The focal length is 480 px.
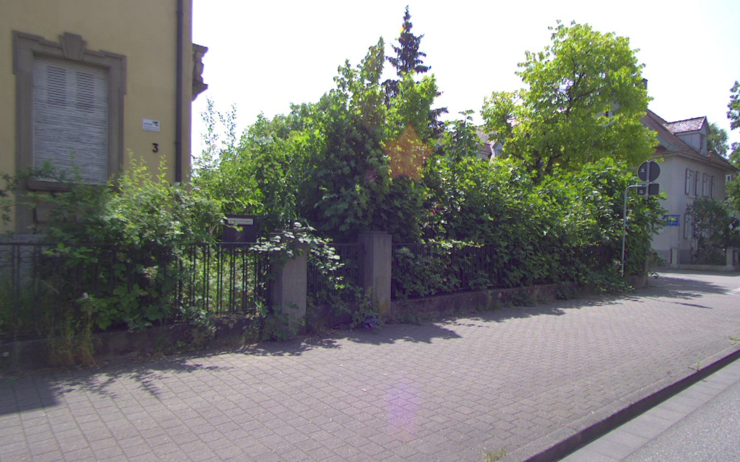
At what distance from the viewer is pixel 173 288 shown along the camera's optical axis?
21.6 ft

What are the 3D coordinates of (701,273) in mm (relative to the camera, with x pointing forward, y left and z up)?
(23516, -16316, -2009)

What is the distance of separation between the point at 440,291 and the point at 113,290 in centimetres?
572

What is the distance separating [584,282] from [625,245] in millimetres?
2729

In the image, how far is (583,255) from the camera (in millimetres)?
13183

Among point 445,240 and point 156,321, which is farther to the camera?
point 445,240

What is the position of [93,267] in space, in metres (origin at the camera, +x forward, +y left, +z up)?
(5.33, 3.10, -0.39)

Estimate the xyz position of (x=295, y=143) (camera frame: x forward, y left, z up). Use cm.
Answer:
(892, 139, 157)

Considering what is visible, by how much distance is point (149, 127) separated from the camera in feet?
29.1

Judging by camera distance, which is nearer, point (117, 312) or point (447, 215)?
point (117, 312)

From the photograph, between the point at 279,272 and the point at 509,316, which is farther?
the point at 509,316

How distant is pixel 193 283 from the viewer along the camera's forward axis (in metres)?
6.43

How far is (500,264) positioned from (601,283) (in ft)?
14.6

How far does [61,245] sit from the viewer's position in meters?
5.12

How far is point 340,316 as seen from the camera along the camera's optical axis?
24.6ft

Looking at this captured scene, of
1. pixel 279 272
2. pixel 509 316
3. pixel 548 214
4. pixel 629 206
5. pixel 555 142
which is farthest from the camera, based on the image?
pixel 555 142

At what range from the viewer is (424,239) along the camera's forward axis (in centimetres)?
918

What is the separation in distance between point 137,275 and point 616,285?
40.1ft

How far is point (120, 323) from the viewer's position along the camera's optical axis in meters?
5.60

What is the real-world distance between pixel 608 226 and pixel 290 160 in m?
10.2

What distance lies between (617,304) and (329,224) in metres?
6.94

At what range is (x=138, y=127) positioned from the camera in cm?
878

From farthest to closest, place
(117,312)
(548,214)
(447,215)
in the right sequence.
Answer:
(548,214) > (447,215) > (117,312)
